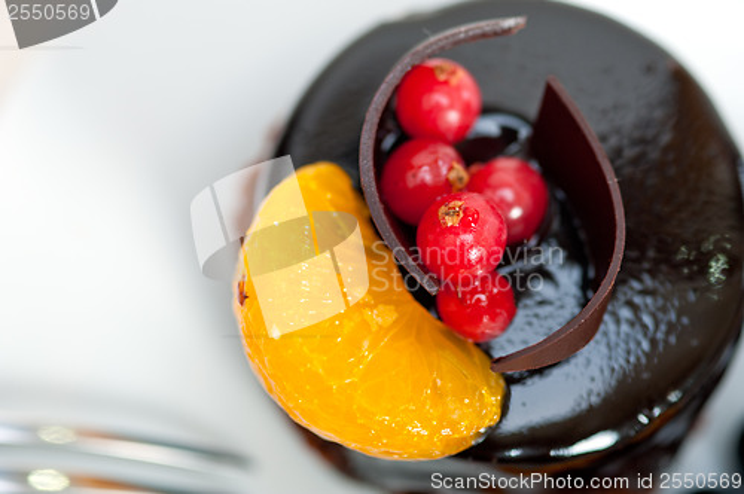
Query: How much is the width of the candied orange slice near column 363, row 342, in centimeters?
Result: 1.8 cm
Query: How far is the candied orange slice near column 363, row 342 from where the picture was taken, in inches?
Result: 4.9 in
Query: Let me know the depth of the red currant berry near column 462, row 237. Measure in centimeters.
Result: 11.6 cm
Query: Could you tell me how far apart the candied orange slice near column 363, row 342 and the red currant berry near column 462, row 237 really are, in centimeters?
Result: 1.7 cm
